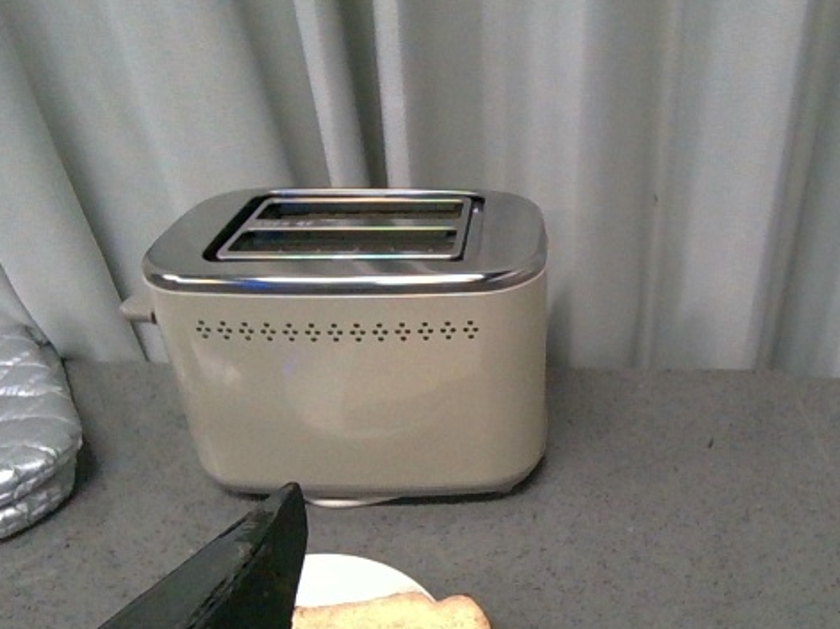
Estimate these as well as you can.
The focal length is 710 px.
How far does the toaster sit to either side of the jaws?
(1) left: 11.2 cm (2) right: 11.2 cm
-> (1) left: 11.2 cm
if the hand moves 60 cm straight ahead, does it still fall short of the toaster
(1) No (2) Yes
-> (1) No
